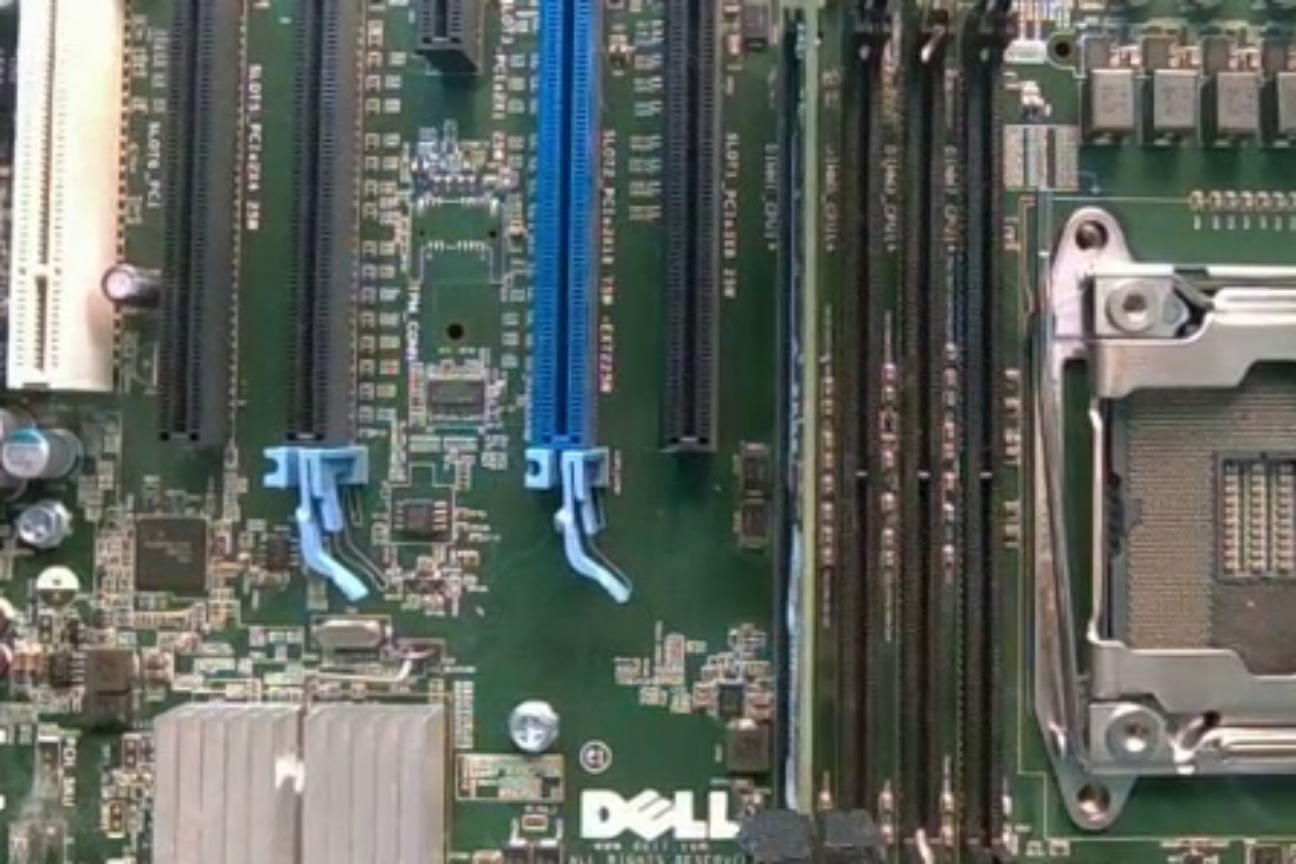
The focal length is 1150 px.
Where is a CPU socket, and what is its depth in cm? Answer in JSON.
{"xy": [1271, 563], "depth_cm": 19.1}
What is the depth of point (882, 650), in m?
0.188
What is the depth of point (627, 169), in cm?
19.4
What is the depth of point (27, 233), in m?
0.179
